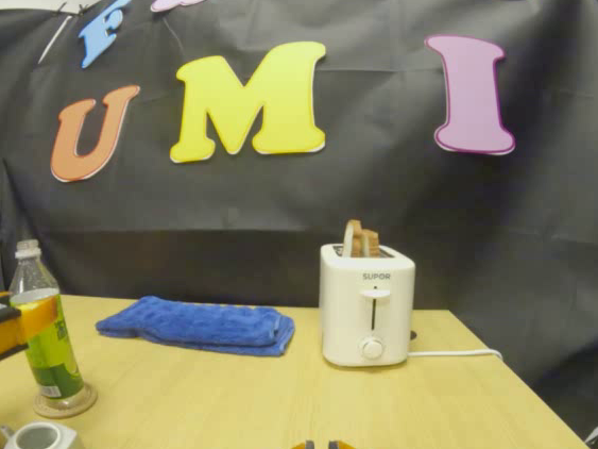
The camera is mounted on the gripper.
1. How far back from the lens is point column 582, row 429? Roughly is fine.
Looks like 51 centimetres.
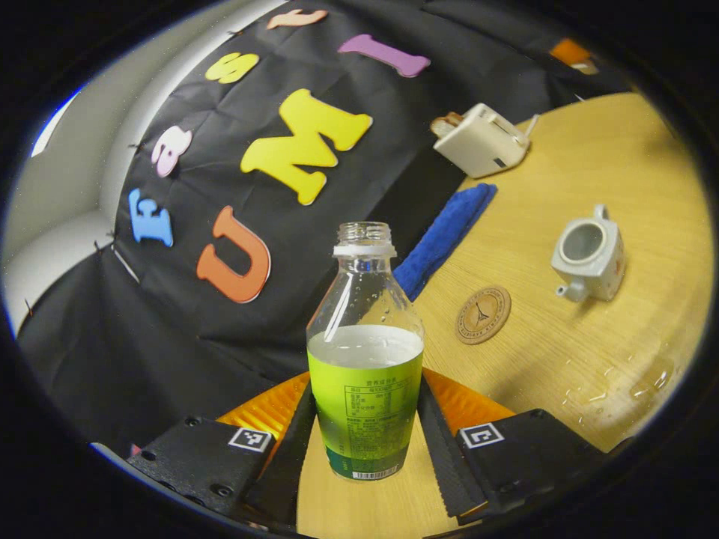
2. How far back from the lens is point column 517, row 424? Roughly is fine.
Looks like 5 centimetres.
